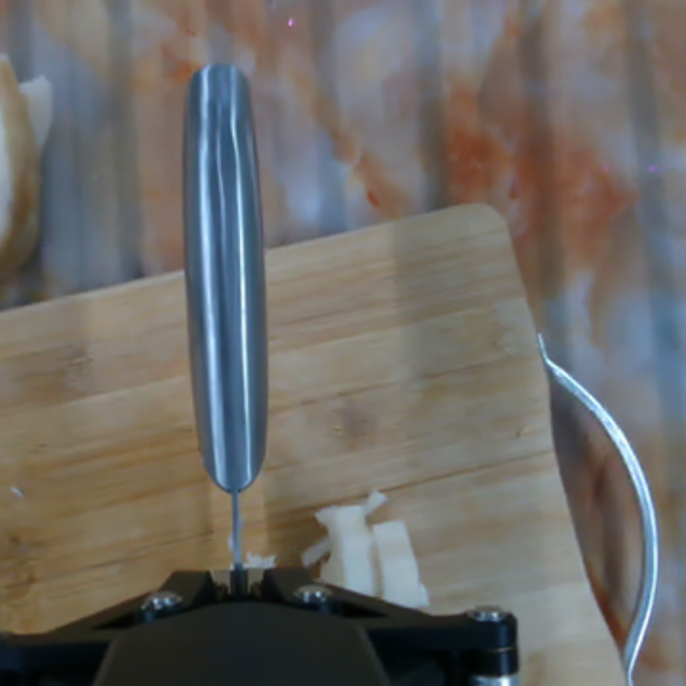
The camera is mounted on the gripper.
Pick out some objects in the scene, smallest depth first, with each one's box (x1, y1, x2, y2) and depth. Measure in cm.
- white vegetable piece: [372, 520, 429, 608]; 28.9 cm
- white vegetable piece: [316, 505, 377, 596]; 29.0 cm
- white vegetable piece: [19, 76, 55, 156]; 32.7 cm

